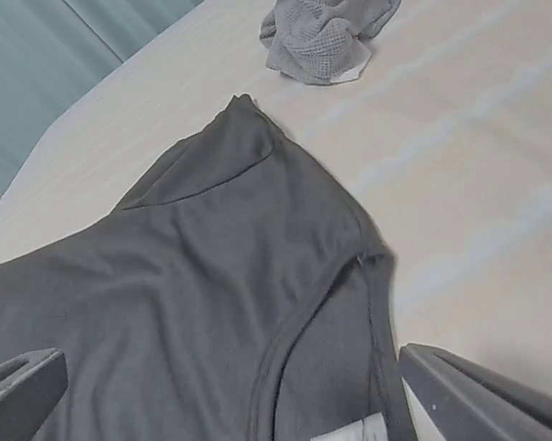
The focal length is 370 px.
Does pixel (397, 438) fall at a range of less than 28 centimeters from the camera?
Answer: yes
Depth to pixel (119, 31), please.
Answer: Its depth is about 136.2 centimeters.
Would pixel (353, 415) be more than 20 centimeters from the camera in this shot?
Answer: no
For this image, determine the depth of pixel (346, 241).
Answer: Around 19.4 centimeters.
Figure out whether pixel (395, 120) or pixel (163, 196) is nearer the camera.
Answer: It looks like pixel (395, 120) is nearer.
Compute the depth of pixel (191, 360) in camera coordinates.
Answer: 20.6 centimeters from the camera.
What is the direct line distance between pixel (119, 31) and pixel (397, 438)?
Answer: About 167.4 centimeters apart.
